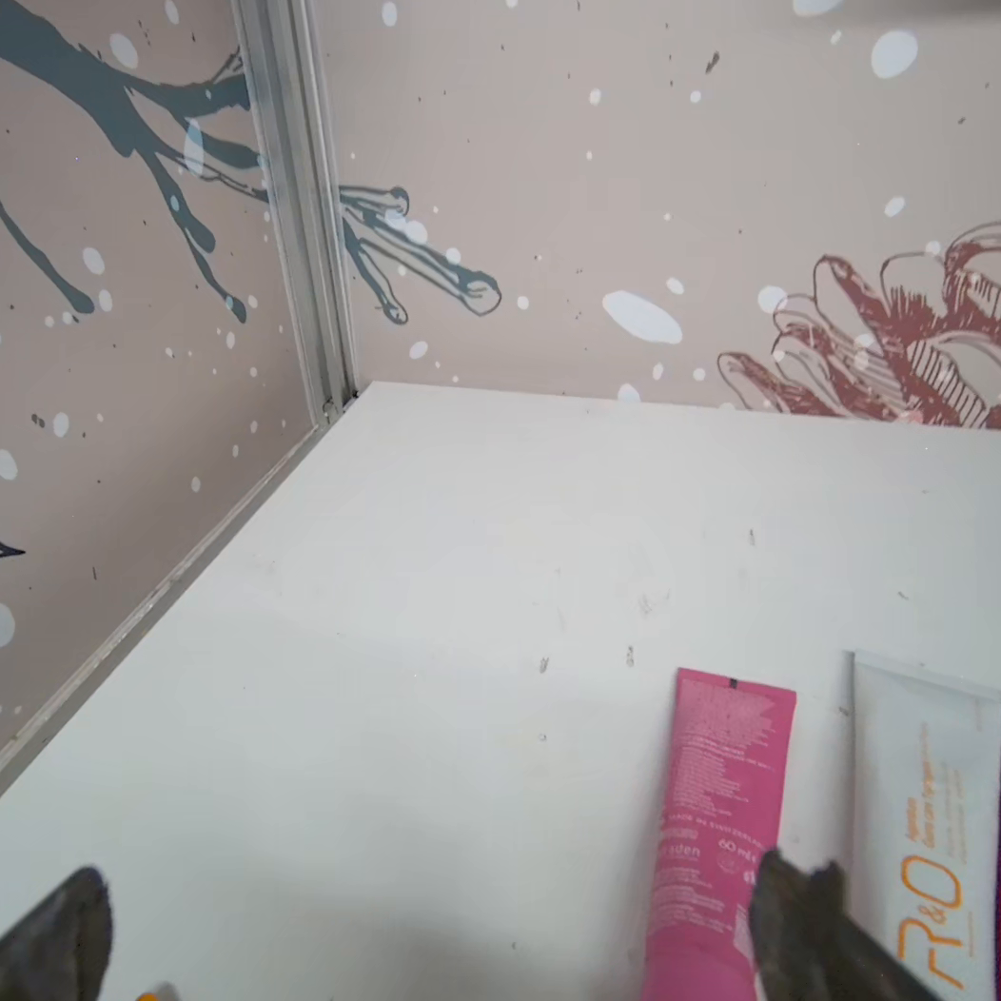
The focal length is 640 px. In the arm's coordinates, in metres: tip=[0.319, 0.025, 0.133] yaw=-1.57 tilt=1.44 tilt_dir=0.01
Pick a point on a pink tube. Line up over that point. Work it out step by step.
Pink tube: pixel (715, 858)
Spot straight below the gripper: below the image
Gap right in the image ≈ 0.086 m
Gap up in the image ≈ 0.062 m
Image right, in the arm's axes = (cos(yaw), sin(yaw)) = (cos(-1.57), sin(-1.57)) = (0.001, -1.000)
Image up, in the arm's axes = (-sin(yaw), cos(yaw)) = (1.000, 0.001)
Move = gap right · image right + gap up · image up = 0.086 · (0.001, -1.000) + 0.062 · (1.000, 0.001) = (0.062, -0.086) m
Target = tip + move = (0.319, 0.025) + (0.062, -0.086) = (0.381, -0.061) m
Length of the move = √(0.062² + (-0.086)²) = 0.106 m
Already lined up (within 0.02 m)? 0.106 ≥ 0.02, so no
